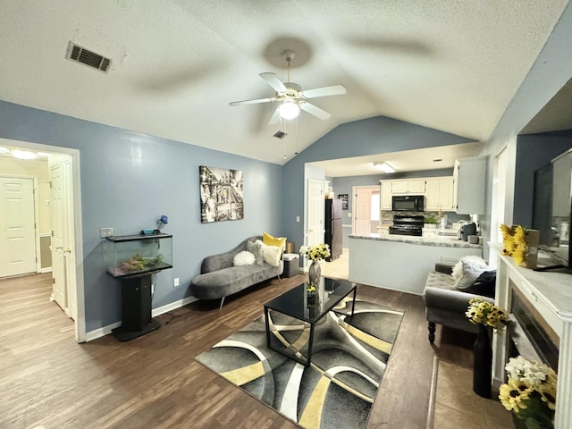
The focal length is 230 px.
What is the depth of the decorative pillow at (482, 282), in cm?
229.7
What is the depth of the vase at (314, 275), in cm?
292.2
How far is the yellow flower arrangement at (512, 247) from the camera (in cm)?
134.6
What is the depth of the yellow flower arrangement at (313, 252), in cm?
301.2
